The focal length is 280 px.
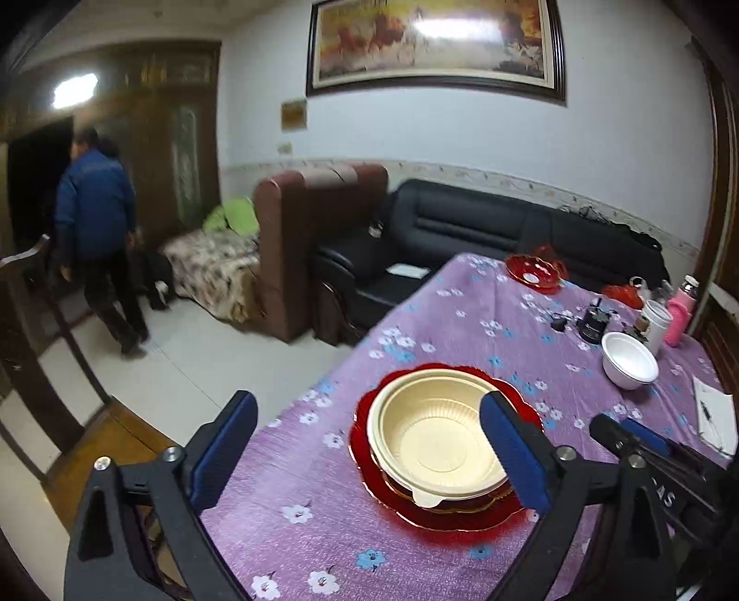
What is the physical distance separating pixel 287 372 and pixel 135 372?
3.345ft

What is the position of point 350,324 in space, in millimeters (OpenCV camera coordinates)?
(-97, 67, 1465)

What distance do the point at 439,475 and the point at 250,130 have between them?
308.4cm

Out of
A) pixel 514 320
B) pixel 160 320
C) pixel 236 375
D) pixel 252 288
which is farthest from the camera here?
pixel 160 320

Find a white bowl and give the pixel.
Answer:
[629,364]

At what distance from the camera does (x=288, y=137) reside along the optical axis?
2.088m

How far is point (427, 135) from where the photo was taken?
1586 mm

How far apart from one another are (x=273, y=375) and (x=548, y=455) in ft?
4.779

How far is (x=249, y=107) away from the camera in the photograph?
2106 millimetres

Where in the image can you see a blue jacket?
(96, 222)

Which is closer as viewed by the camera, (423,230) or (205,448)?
(205,448)

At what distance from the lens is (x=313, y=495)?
0.728 ft

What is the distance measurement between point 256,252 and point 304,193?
26.83 inches

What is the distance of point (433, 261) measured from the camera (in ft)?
5.150

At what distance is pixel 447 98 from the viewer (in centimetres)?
138.9

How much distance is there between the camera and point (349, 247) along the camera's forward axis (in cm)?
144.0

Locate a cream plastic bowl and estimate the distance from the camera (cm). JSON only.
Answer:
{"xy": [438, 444], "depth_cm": 26.4}

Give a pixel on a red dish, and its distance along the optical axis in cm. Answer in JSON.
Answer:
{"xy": [533, 271], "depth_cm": 69.2}

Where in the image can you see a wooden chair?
(41, 350)

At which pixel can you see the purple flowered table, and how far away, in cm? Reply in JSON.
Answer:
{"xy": [485, 333], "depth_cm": 46.1}

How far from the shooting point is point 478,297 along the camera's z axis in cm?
56.6

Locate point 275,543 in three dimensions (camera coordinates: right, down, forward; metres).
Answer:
(-0.080, 0.198, 0.172)

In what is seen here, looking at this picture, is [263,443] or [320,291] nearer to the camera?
[263,443]
